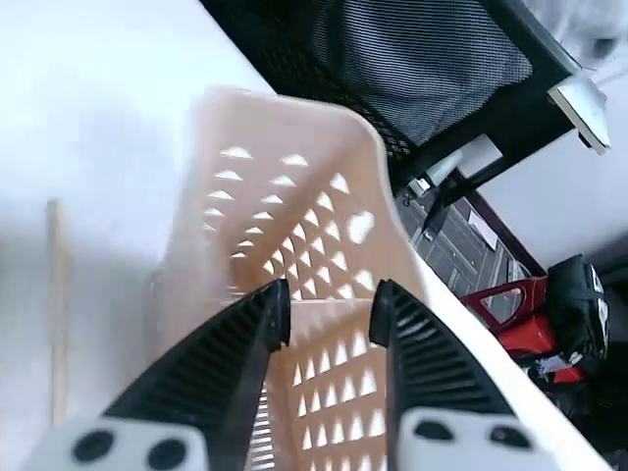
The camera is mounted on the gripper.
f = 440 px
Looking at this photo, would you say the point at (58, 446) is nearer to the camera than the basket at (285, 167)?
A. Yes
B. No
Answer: A
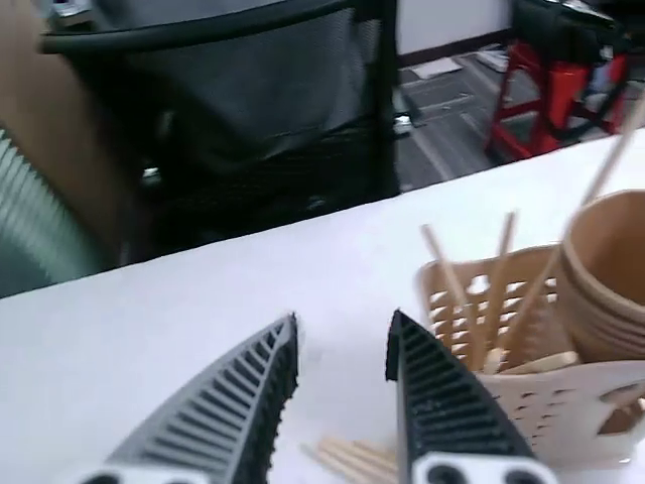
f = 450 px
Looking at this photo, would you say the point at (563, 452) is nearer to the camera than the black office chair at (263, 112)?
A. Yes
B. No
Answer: A
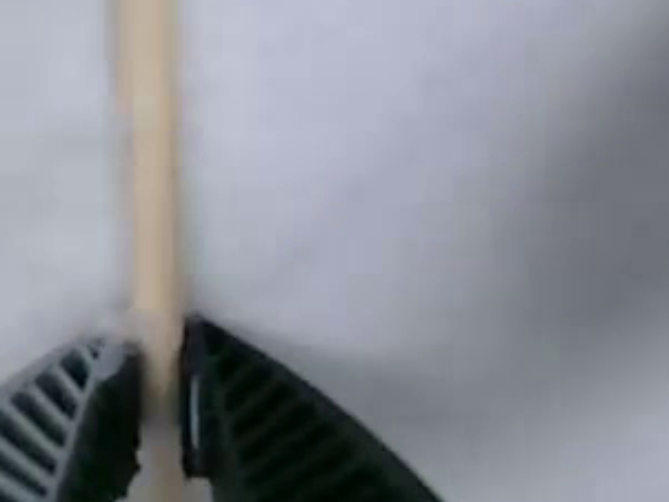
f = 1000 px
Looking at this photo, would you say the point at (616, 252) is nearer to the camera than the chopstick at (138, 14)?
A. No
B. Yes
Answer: A
